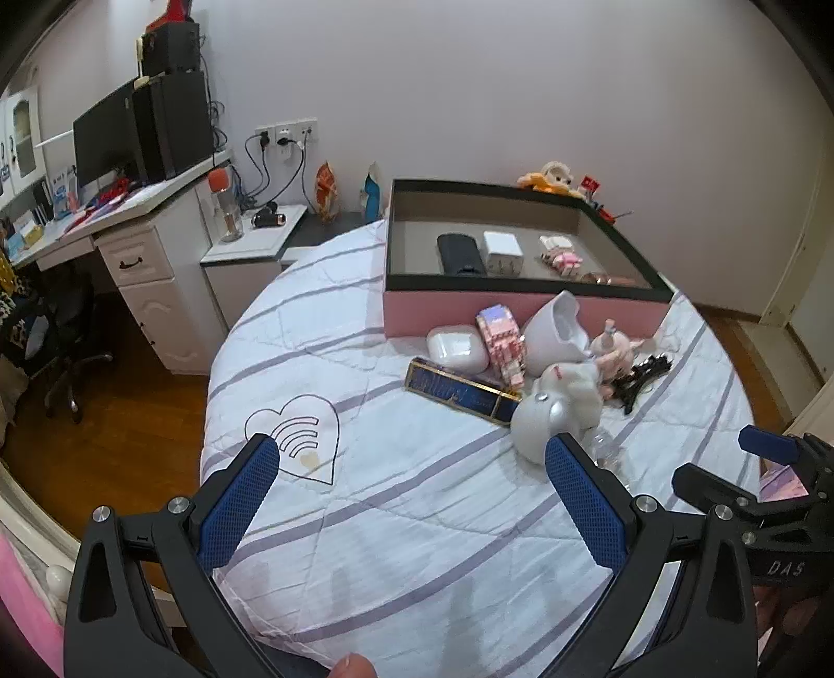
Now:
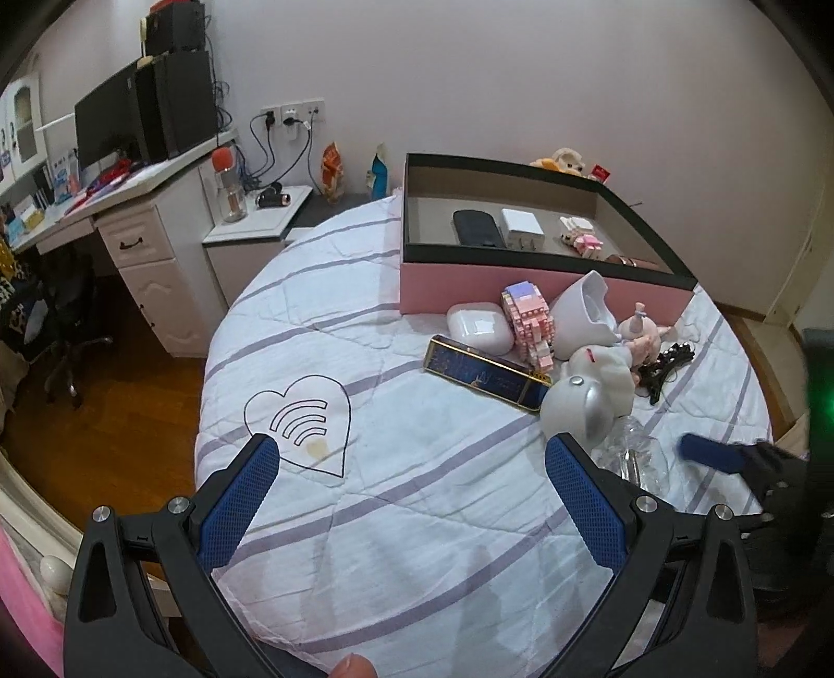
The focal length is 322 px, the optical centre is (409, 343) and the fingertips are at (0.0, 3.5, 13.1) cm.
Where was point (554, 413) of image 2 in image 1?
[521, 426]
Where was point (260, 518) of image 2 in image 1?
[258, 521]
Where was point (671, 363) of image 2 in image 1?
[647, 375]
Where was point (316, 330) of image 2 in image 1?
[309, 354]
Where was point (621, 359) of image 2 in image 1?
[587, 375]
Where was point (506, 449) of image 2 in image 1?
[479, 460]
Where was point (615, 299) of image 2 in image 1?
[588, 317]
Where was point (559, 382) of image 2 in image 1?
[528, 398]
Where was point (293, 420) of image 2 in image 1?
[288, 435]
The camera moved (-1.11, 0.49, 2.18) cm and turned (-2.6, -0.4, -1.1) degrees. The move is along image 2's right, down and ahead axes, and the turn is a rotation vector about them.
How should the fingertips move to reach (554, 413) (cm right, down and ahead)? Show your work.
Same point in image 1: (521, 426)
Lens distortion: too large to triangulate
Depth ≈ 15.7 cm
Right of the camera ≈ 7.7 cm
Down from the camera ≈ 3.7 cm
Offset = (right, down, depth) - fingertips = (7.7, 3.7, 15.7) - (0.0, 3.5, 13.1) = (7.7, 0.2, 2.6) cm
If I closed now, would that point be between the fingertips? no
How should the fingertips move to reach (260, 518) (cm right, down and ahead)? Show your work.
Same point in image 1: (258, 521)
Lens distortion: too large to triangulate
Depth ≈ 13.5 cm
Right of the camera ≈ -7.7 cm
Down from the camera ≈ 9.0 cm
Offset = (right, down, depth) - fingertips = (-7.7, 9.0, 13.5) - (0.0, 3.5, 13.1) = (-7.7, 5.5, 0.4) cm
If I closed now, would that point be between the fingertips? no
